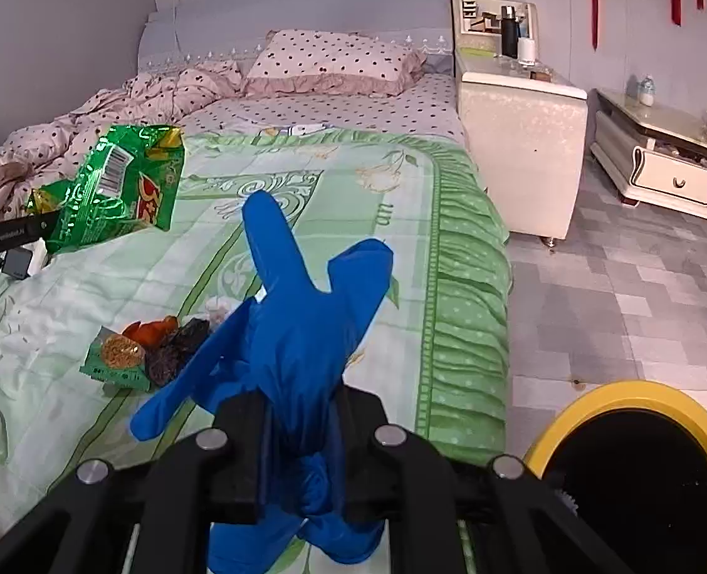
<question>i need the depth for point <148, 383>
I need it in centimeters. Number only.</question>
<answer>35</answer>
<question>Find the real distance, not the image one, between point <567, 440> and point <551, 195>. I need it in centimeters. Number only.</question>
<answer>116</answer>
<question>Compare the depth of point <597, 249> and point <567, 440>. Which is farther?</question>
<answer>point <597, 249></answer>
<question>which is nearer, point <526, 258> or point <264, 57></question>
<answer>point <526, 258></answer>
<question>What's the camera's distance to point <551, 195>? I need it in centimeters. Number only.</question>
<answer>122</answer>
